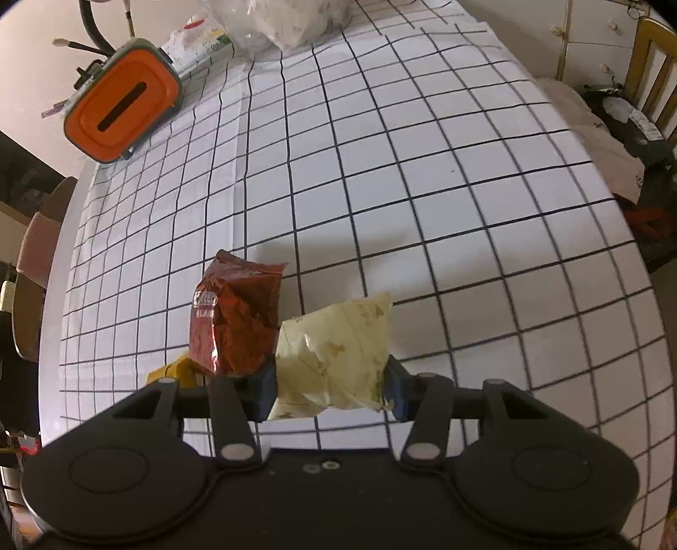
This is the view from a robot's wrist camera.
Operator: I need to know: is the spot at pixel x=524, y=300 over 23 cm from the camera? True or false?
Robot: false
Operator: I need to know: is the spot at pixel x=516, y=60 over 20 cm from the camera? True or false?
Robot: true
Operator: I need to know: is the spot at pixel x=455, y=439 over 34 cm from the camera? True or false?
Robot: false
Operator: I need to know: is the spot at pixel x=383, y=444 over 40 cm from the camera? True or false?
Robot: false
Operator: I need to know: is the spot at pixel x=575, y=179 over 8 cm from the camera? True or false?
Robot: true
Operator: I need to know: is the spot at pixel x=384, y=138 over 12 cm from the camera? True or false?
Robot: true
